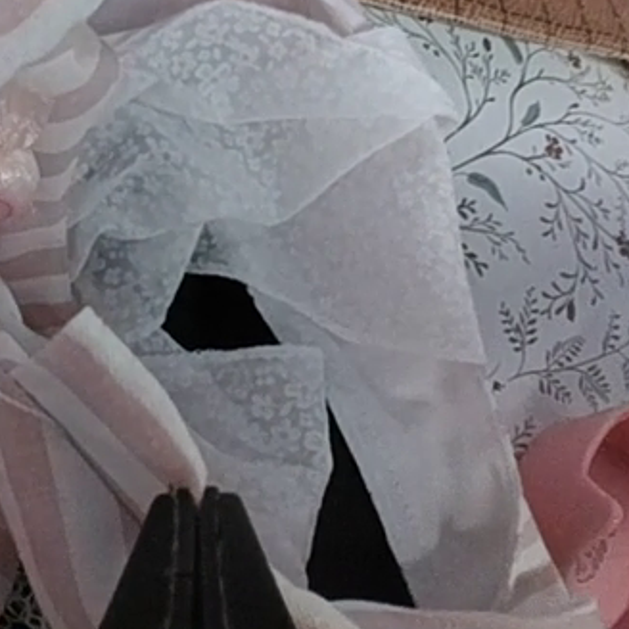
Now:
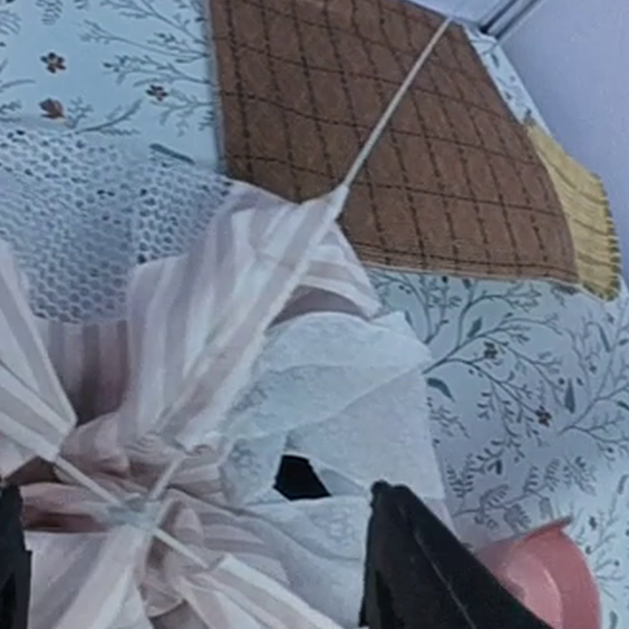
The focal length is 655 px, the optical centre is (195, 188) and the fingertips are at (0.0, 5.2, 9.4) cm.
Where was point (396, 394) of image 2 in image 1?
[398, 171]
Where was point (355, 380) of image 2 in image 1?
[327, 146]
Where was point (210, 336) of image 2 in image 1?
out of view
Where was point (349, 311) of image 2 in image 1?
[309, 14]
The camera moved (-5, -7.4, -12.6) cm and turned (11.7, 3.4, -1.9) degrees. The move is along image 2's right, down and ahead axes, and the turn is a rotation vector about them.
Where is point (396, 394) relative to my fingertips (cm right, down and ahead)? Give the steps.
Same point in image 1: (398, 171)
Lens distortion: too large to triangulate
Depth by eye ≈ 31.7 cm
Right of the camera ≈ 10.4 cm
Down from the camera ≈ 10.6 cm
Offset = (right, down, depth) − fingertips = (10.4, 10.6, 31.7) − (0.0, 5.2, 9.4) = (10.4, 5.4, 22.3) cm
Between the fingers? no
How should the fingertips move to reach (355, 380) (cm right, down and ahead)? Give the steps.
Same point in image 1: (327, 146)
Lens distortion: too large to triangulate
Depth by eye ≈ 32.3 cm
Right of the camera ≈ 8.3 cm
Down from the camera ≈ 9.9 cm
Offset = (right, down, depth) − fingertips = (8.3, 9.9, 32.3) − (0.0, 5.2, 9.4) = (8.3, 4.7, 22.9) cm
Between the fingers? no
